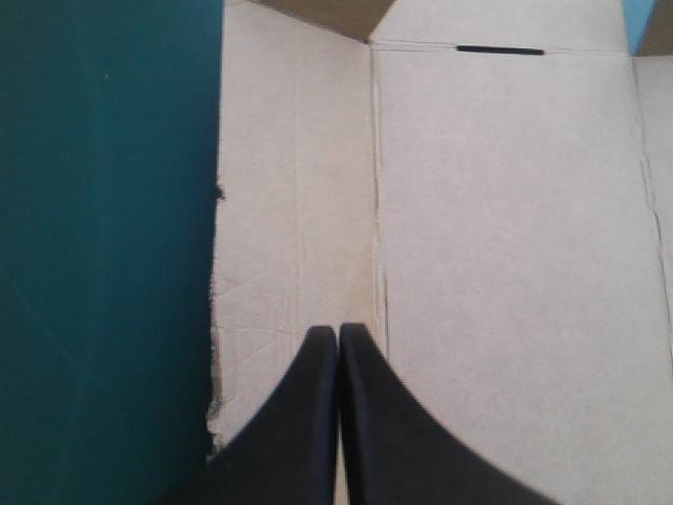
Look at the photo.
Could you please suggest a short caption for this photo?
A gripper's dark fingers reach over creased, pale cardboard beside a dark teal surface.
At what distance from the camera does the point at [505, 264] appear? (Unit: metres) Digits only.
0.309
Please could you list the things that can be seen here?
In view are a pale creased cardboard sheet with a dark slot, a dark teal surface, brown flap-like pieces at the top, a bit of blue in the upper right, and two dark gripper fingers.
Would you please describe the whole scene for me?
The view looks down on a pale sheet of what looks like cardboard, with crease lines running along it and a narrow dark slot near the top. A dark teal surface fills the left side, and small brown areas show at the top and in the upper right corner. Two dark, pointed gripper fingers come up from the bottom edge, close together.
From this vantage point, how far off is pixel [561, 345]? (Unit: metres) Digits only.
0.299
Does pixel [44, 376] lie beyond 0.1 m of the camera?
Yep.
